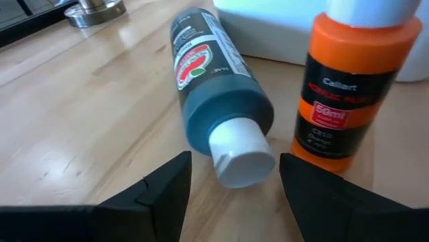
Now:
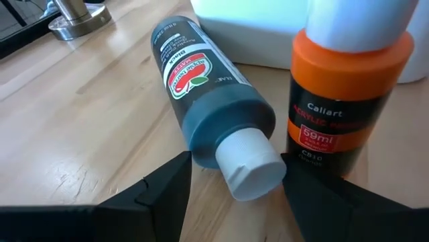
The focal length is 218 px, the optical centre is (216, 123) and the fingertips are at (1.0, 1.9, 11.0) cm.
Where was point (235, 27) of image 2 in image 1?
[250, 21]
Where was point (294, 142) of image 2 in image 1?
[305, 121]
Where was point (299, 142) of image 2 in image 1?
[310, 120]
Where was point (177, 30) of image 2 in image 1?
[189, 23]
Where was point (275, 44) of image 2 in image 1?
[285, 40]
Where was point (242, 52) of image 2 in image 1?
[255, 45]
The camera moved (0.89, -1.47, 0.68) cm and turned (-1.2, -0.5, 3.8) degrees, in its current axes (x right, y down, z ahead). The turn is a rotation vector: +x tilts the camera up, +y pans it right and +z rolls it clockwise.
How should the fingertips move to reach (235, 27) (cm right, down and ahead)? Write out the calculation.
Same point in image 1: (250, 21)
Lens distortion: small
With the camera's turn undone = (250, 21) rotated by (1.2, 0.5, -3.8) degrees = (245, 13)
Shift in y = 13 − 27 = -14 px
Pixels from centre = 13 − 123 = -110 px
Depth = (focal length × move down − pixels from centre × move ahead) / shift = (218 × (-1.47) − (-110) × 0.68) / (-14) = (-320.46 − (-74.8)) / (-14) = -245.66 / (-14) = 17.5 cm
Right of the camera = (x − centre x) × depth / focal length = (235 − 216) × 17.5 / 218 = 1.5 cm
Down from the camera = (y − centre y) × depth / focal length = (27 − 123) × 17.5 / 218 = -7.7 cm
From the fingertips = (right, down, depth) − fingertips = (1.5, -7.7, 17.5) − (1.0, 1.9, 11.0) = (0.5, -9.6, 6.5) cm
Between the fingers? no
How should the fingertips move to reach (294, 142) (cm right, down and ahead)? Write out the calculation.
Same point in image 1: (305, 121)
Lens distortion: small
With the camera's turn undone = (305, 121) rotated by (1.2, 0.5, -3.8) degrees = (307, 110)
Shift in y = 110 − 142 = -32 px
Pixels from centre = 110 − 123 = -13 px
Depth = (focal length × move down − pixels from centre × move ahead) / shift = (218 × (-1.47) − (-13) × 0.68) / (-32) = (-320.46 − (-8.84)) / (-32) = -311.62 / (-32) = 9.7 cm
Right of the camera = (x − centre x) × depth / focal length = (294 − 216) × 9.7 / 218 = 3.5 cm
Down from the camera = (y − centre y) × depth / focal length = (142 − 123) × 9.7 / 218 = 0.8 cm
From the fingertips = (right, down, depth) − fingertips = (3.5, 0.8, 9.7) − (1.0, 1.9, 11.0) = (2.5, -1.1, -1.3) cm
Between the fingers? maybe
